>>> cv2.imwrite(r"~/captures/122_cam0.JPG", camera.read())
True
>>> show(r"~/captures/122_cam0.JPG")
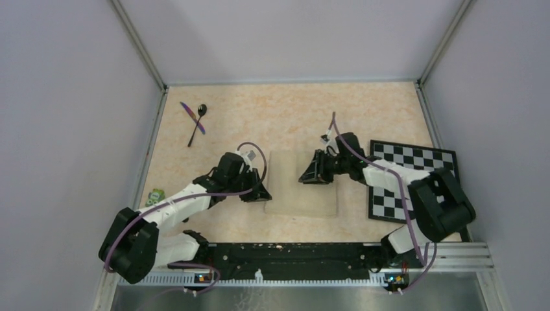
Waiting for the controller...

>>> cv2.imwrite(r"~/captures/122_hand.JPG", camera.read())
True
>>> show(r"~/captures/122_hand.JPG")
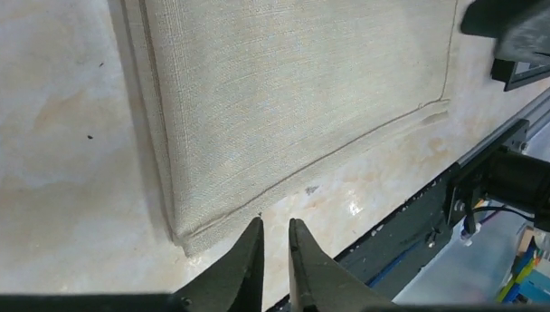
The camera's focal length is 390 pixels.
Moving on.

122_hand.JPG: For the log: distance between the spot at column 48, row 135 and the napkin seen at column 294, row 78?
12.1 cm

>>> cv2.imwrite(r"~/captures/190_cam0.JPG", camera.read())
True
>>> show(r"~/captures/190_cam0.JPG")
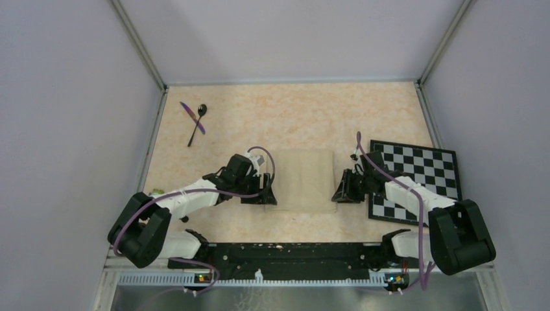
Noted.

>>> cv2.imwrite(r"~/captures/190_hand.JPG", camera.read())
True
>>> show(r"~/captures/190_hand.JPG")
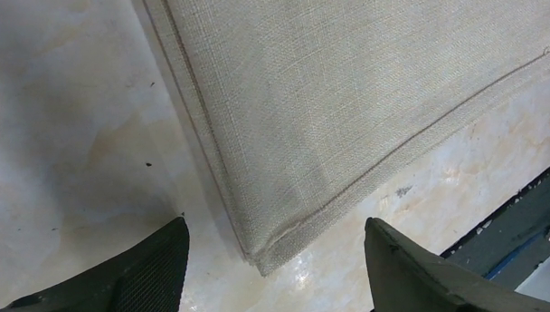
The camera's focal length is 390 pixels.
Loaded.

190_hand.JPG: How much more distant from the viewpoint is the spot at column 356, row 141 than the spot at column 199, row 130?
4.5 cm

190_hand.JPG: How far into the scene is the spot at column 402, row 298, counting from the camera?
10.1 cm

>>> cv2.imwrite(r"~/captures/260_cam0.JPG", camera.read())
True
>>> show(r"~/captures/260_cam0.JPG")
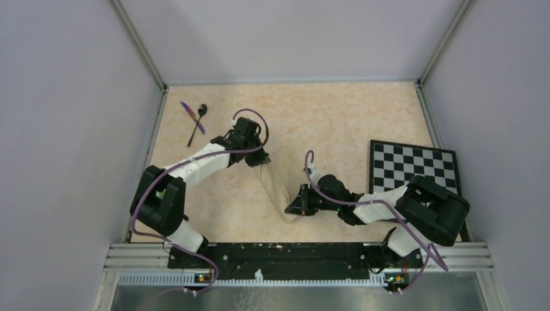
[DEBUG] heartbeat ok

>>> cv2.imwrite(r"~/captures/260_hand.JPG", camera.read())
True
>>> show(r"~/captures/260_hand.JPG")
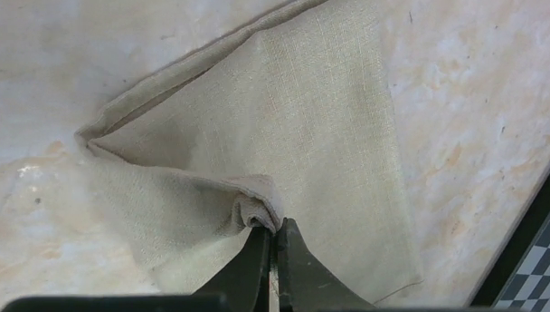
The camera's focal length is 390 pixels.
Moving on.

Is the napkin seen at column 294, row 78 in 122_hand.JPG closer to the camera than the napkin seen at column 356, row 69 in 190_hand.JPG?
Nope

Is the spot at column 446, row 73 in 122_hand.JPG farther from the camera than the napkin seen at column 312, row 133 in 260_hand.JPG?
Yep

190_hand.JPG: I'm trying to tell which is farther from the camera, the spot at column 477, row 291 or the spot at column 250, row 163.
The spot at column 250, row 163

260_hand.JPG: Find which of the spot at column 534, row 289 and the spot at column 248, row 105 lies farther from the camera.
The spot at column 534, row 289

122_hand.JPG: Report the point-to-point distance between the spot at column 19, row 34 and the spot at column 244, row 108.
9.8 cm

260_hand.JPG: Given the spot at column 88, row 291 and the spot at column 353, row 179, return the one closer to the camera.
The spot at column 88, row 291

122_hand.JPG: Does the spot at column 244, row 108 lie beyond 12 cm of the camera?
Yep

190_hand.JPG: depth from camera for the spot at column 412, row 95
19.5 cm

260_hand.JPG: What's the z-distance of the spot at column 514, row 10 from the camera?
27.5 cm

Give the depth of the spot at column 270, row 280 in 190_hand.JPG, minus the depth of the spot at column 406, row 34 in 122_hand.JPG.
-8.0 cm

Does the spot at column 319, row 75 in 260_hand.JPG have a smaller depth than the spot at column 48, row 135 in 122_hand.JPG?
Nope

